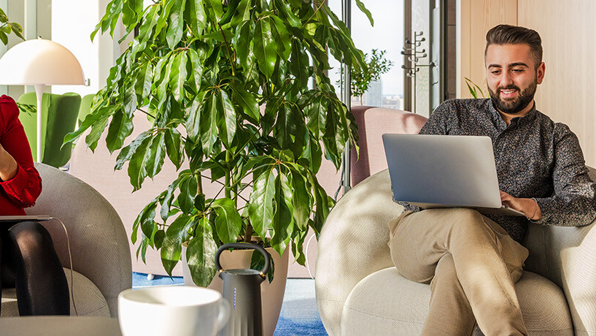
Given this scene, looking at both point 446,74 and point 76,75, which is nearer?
point 76,75

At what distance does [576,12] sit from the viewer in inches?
234

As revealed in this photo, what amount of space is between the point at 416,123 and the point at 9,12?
17.7 ft

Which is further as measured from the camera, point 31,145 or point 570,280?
point 31,145

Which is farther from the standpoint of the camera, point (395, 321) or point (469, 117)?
point (469, 117)

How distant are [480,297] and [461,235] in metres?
0.19

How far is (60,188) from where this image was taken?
2180mm

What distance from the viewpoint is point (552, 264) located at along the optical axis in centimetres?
213

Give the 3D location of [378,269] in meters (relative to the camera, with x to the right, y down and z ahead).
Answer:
(0.23, 0.28, 2.22)

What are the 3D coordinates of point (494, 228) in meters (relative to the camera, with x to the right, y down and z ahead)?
(0.53, 0.16, 2.12)

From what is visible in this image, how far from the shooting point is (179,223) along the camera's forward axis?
234 cm

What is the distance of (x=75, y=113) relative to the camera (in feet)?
16.2

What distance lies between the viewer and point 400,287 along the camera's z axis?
2.06 meters

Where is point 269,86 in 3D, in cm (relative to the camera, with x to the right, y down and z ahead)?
(-9, -25, 236)

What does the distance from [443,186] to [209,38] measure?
0.76 m

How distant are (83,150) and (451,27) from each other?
5.35 meters

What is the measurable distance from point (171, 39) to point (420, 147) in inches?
29.8

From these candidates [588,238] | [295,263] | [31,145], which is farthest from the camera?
[31,145]

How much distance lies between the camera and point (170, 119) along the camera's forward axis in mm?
2298

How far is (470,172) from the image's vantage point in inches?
79.1

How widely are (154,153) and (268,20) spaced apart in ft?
1.67

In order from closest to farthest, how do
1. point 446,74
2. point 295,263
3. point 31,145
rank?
point 295,263 → point 31,145 → point 446,74

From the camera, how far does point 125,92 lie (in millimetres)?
2288
